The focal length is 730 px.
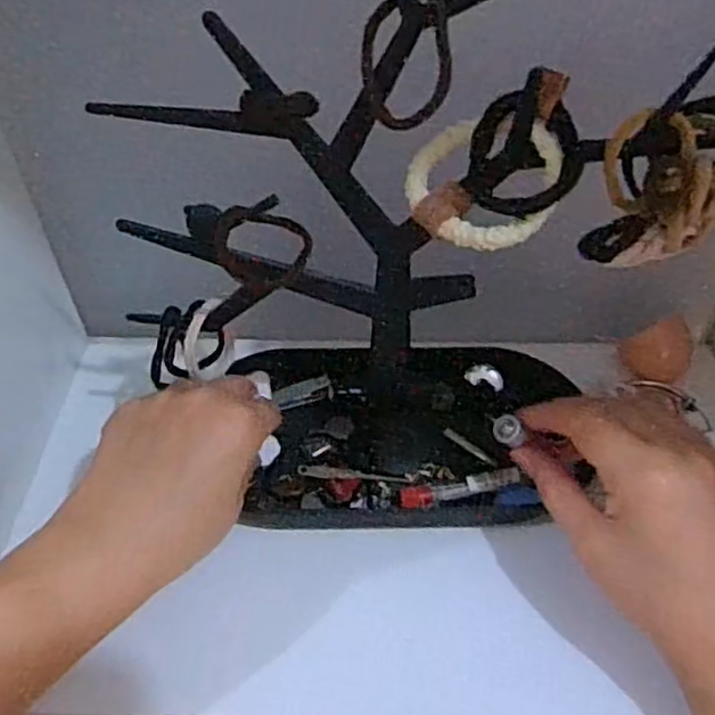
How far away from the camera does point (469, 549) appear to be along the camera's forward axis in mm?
373

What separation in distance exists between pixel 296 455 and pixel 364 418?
1.87 inches

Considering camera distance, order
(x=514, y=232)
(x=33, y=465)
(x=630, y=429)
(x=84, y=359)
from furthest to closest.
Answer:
(x=84, y=359) → (x=33, y=465) → (x=630, y=429) → (x=514, y=232)

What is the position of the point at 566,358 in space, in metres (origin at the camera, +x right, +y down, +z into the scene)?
(0.130, 0.000, 0.454)

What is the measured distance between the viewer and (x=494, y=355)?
0.449 meters

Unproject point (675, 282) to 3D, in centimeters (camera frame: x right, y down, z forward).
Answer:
(19.3, -4.5, 44.6)

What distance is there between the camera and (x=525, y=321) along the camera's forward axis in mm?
473

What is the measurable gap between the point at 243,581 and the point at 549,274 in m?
0.268

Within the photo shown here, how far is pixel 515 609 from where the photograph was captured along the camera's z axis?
35.8 cm

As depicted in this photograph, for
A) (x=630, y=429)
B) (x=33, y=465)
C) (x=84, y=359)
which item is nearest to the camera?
(x=630, y=429)

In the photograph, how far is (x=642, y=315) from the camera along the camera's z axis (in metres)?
0.452

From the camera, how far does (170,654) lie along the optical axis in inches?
13.07

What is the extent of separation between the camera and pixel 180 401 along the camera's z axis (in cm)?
32.9

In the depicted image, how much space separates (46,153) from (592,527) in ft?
1.135

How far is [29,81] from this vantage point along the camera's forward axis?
0.376m

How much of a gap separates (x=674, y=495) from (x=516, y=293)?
209mm

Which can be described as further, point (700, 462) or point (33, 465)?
point (33, 465)

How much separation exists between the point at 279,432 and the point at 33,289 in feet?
0.538

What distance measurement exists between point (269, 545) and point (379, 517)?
6.0 cm

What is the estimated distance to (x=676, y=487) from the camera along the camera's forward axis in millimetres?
292

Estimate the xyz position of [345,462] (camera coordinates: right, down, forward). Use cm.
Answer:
(-0.7, 5.9, 40.9)

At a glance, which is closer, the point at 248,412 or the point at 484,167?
the point at 484,167
